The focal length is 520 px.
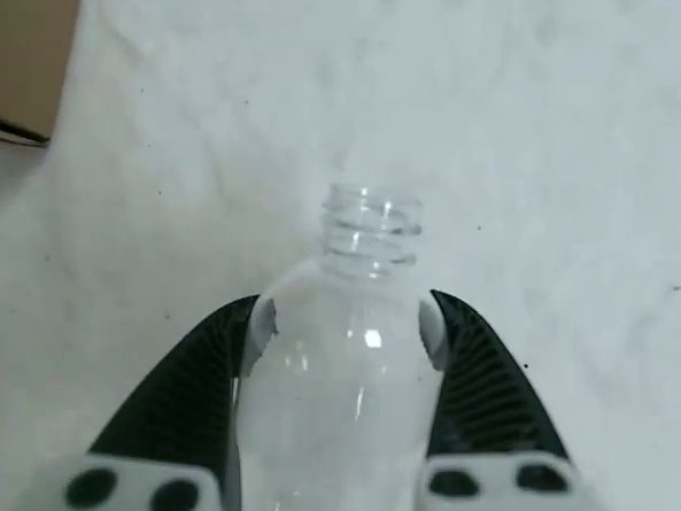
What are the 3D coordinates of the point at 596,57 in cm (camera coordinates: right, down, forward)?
(8.6, -6.6, 17.3)

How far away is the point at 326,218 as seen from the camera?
167mm

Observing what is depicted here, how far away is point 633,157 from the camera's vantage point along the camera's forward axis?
0.550ft

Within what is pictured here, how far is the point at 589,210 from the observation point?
16.6 cm

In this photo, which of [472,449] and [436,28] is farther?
[436,28]

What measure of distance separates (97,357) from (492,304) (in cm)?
12.5

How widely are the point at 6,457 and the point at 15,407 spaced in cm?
1.6

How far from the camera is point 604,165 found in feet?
0.550

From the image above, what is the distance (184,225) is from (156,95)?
0.042 m

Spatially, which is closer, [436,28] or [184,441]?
[184,441]

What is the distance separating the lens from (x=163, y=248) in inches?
6.51

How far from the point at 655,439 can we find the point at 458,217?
92mm

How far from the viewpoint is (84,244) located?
16.6 centimetres

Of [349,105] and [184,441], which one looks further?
[349,105]

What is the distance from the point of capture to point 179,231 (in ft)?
0.543

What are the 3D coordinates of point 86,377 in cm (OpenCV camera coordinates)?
(-7.9, 3.8, 16.3)

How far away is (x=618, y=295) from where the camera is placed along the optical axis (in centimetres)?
16.4
